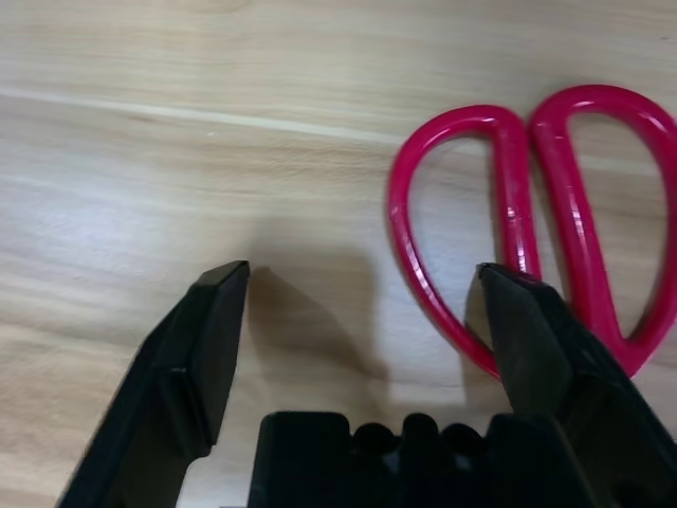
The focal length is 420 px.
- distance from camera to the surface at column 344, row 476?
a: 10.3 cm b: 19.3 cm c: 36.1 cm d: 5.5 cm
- d
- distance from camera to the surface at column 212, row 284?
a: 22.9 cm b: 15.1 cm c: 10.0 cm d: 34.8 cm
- c
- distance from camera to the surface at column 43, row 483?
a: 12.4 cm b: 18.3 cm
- a
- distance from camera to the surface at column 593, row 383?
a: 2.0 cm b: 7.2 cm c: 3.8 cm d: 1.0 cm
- b
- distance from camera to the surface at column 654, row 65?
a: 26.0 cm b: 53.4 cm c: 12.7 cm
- c
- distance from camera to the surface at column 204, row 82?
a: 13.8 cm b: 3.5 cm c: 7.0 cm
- a
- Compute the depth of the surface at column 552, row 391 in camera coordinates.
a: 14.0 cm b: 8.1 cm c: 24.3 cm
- b
